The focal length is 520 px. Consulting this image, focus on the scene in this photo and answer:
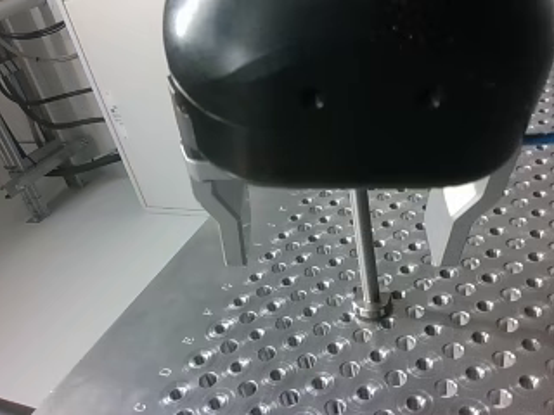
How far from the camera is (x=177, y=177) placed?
1.697m

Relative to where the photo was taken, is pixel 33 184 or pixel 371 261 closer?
pixel 371 261

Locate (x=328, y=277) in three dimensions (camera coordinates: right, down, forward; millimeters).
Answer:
(27, 37, 279)

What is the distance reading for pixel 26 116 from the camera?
1980 millimetres

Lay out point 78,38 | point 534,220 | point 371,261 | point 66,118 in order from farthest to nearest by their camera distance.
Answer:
point 66,118, point 78,38, point 534,220, point 371,261

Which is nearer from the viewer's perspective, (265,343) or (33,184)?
(265,343)

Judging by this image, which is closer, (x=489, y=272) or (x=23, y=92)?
(x=489, y=272)

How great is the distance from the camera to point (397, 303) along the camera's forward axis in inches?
9.95

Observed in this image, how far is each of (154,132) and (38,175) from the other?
55.8 cm

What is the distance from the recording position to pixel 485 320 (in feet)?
0.761

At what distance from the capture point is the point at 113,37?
1.485 metres

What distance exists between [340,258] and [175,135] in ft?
4.511

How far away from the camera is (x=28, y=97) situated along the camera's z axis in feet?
6.386

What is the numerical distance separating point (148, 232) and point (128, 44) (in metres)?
0.583

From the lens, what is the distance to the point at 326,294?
0.879ft

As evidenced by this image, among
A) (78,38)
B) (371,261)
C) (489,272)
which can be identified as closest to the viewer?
(371,261)

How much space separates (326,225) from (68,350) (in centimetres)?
119.6

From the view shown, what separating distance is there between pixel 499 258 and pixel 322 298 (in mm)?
93

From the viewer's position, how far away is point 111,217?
6.109ft

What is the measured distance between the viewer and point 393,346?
0.754 ft

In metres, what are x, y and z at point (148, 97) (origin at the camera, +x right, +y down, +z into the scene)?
(-0.375, -0.320, 1.561)

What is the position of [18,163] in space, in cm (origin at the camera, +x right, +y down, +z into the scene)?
(-90.7, -15.4, 189.9)

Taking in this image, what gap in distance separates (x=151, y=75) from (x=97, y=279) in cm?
60.9
